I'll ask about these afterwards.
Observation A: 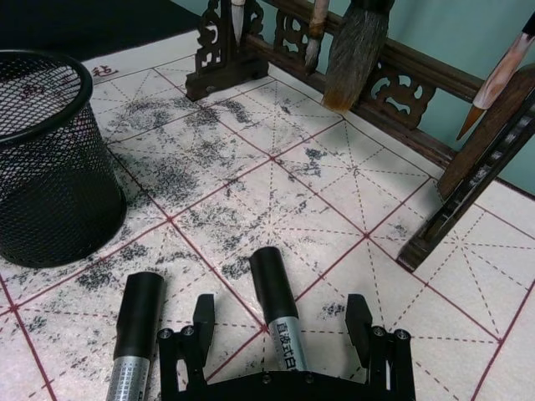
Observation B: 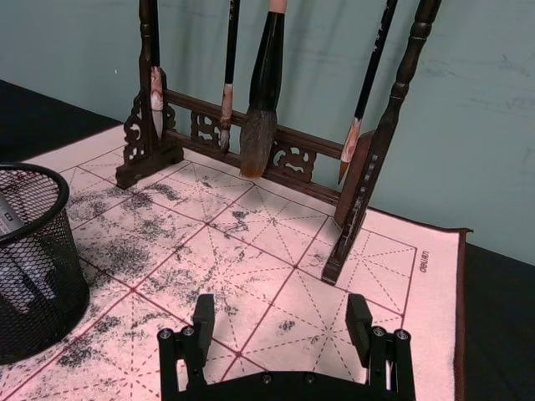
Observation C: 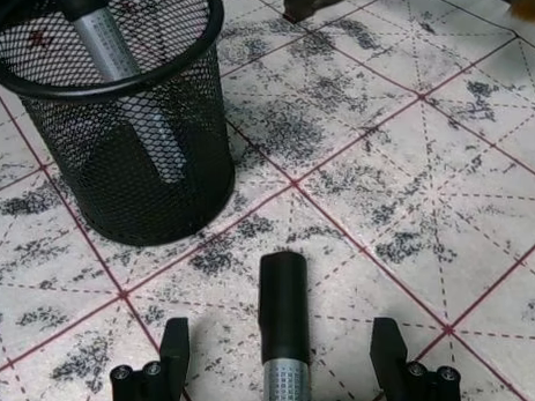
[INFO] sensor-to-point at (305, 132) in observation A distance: 31 cm
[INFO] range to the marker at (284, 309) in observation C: 18 cm
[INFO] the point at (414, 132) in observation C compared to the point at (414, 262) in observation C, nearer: the point at (414, 262) in observation C
